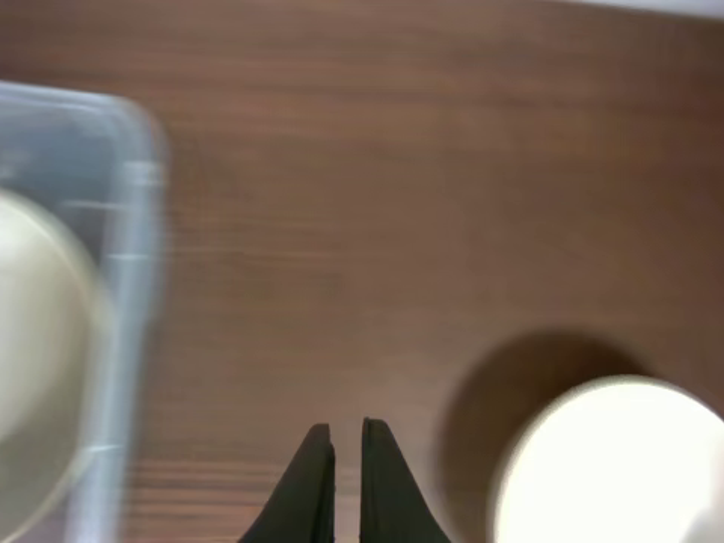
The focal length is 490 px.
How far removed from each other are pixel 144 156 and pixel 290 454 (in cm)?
23.8

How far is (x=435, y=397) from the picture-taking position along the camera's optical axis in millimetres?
362

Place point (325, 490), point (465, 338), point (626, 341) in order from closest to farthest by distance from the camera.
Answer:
point (325, 490), point (465, 338), point (626, 341)

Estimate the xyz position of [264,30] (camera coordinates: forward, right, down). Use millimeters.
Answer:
(382, -77, -191)

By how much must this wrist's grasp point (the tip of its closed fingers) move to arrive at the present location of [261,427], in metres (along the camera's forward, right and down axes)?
(0.240, -0.064, 0.073)

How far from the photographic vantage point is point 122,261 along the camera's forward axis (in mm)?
333

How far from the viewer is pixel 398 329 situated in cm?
36.5

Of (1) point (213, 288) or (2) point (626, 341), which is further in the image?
(2) point (626, 341)

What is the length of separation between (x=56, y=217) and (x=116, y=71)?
0.119 metres

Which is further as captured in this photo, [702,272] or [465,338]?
[702,272]

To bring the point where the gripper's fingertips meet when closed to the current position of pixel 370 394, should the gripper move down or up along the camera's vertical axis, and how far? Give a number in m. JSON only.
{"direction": "down", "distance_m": 0.054}

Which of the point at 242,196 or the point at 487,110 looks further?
the point at 487,110

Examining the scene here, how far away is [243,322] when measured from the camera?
34.4 centimetres

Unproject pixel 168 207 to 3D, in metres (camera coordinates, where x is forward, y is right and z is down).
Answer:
(0.346, -0.140, -0.046)

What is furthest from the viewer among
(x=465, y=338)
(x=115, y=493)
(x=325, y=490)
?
(x=465, y=338)

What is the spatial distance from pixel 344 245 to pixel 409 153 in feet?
0.302

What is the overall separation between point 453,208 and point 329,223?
0.325ft

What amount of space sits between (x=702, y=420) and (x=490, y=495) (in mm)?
158

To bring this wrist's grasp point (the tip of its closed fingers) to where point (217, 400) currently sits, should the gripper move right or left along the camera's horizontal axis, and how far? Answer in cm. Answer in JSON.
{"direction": "left", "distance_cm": 9.4}

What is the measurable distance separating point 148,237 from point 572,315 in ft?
1.073

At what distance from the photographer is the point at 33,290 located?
0.316m

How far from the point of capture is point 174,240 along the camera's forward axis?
34.3 cm

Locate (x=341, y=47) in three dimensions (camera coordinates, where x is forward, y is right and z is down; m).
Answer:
(0.393, -0.017, -0.181)

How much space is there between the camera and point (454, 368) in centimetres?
36.8

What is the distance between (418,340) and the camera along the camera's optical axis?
1.202 ft

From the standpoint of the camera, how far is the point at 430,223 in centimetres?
38.3

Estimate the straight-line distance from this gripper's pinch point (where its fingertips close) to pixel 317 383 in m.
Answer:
0.258
